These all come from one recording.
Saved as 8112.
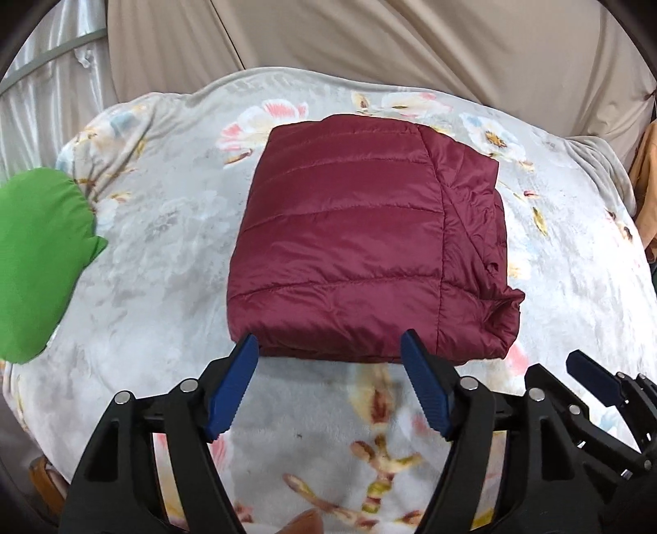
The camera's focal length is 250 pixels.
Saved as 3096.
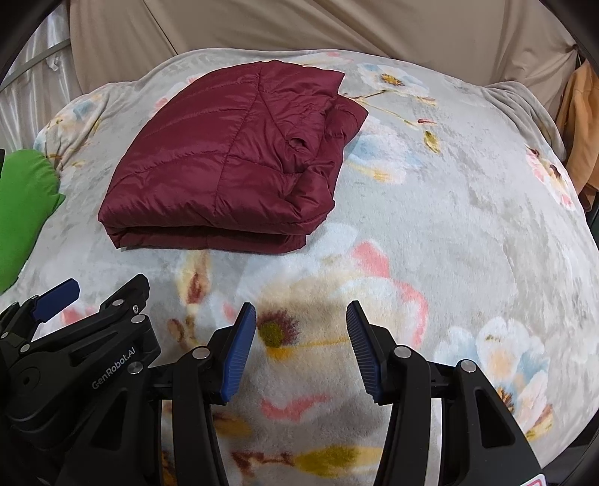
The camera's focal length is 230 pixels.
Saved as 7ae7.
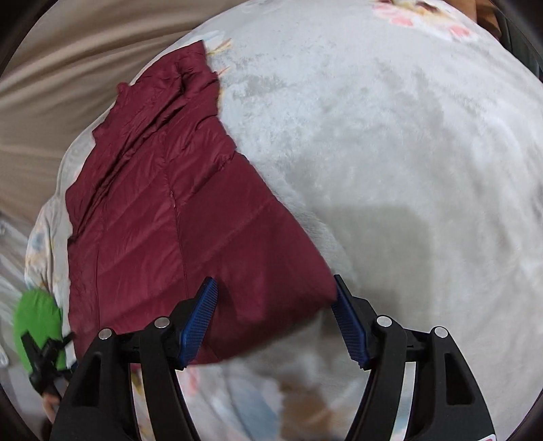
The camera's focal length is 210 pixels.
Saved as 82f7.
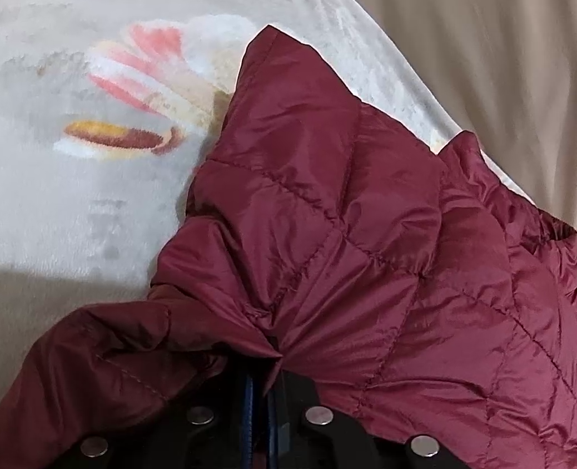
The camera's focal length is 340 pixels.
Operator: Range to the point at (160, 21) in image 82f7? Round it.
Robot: 0.19 m.
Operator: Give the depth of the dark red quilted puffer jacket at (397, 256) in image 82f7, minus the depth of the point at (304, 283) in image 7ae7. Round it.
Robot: 0.04 m.
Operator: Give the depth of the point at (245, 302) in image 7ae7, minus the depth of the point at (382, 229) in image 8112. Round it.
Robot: -0.06 m.
